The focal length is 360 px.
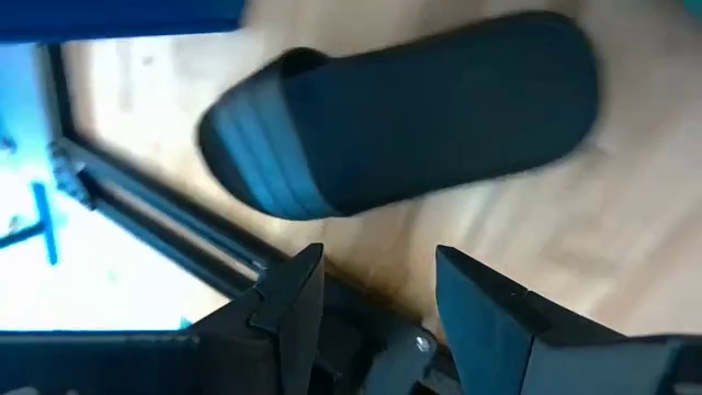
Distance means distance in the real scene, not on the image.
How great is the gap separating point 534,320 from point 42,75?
456mm

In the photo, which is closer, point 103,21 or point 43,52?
point 103,21

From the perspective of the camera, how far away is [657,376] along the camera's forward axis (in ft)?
0.12

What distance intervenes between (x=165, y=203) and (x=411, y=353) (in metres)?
0.25

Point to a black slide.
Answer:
(406,110)

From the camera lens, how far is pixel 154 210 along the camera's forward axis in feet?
1.14

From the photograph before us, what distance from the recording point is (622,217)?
0.603ft

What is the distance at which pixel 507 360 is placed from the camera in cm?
6.5

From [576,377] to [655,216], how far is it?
0.18 meters

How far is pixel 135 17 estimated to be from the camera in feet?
0.53

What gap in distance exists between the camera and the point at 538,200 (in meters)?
0.20

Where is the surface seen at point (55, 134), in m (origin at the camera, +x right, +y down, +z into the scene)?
(-0.310, -0.069, 0.365)

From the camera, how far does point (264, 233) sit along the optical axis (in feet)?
0.98

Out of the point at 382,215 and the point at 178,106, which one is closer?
the point at 382,215

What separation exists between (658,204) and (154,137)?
0.36 meters

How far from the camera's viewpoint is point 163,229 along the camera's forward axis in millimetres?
360

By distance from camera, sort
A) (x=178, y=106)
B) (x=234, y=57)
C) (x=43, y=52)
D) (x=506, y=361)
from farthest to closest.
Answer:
(x=43, y=52)
(x=178, y=106)
(x=234, y=57)
(x=506, y=361)

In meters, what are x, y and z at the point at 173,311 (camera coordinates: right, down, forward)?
(-0.213, 0.131, 0.417)
